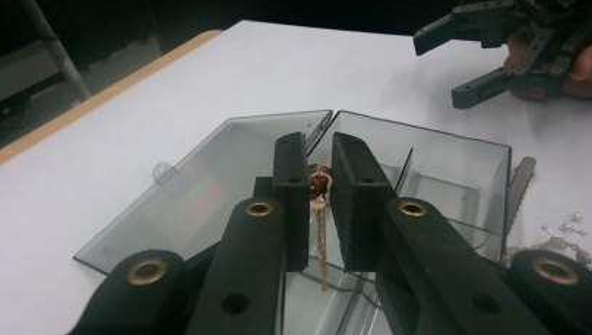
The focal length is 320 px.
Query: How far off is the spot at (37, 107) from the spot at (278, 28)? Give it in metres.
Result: 1.762
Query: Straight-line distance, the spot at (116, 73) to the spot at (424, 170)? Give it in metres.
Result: 2.236
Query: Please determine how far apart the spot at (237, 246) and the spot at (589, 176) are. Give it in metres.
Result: 0.300
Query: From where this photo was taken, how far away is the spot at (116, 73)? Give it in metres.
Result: 2.008
